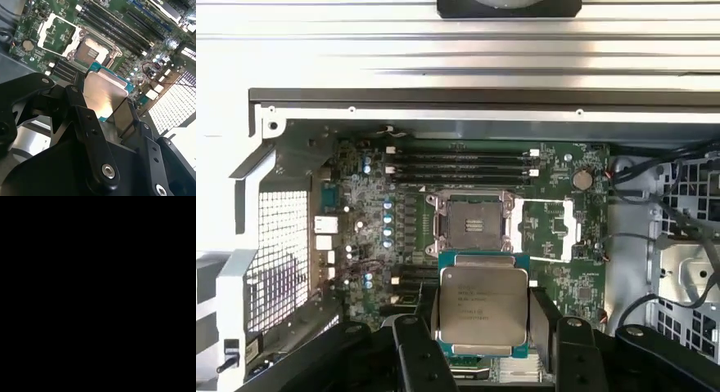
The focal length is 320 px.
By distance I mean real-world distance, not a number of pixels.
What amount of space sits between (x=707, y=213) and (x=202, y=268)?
0.504 meters

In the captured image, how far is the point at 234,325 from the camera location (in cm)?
20.4

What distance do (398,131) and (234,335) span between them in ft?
0.685

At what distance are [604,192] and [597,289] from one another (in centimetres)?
10.7

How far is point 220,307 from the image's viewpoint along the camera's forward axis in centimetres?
20.3

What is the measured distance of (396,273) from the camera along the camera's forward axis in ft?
1.104

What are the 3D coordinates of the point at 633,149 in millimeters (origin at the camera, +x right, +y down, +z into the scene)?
(195, -56, 360)

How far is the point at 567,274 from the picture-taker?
1.157 feet

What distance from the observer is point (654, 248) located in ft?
0.917

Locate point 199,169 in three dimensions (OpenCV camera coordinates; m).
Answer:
(-0.303, -0.036, 0.374)

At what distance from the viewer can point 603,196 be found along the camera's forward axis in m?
0.349

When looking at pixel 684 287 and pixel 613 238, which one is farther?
pixel 613 238

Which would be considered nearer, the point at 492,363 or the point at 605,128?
the point at 605,128

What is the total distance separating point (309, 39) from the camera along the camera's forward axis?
0.192 metres

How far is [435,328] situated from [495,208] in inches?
8.60

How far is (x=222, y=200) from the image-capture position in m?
0.375

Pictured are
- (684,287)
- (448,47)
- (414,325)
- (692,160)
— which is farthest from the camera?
(692,160)

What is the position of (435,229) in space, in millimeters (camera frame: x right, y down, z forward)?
(-24, 31, 345)

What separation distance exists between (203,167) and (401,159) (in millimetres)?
239

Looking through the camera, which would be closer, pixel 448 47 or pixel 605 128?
pixel 448 47

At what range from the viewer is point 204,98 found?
198mm

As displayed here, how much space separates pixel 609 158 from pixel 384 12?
0.924 feet

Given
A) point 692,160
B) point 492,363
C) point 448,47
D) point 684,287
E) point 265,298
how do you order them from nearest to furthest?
point 448,47 → point 265,298 → point 684,287 → point 692,160 → point 492,363
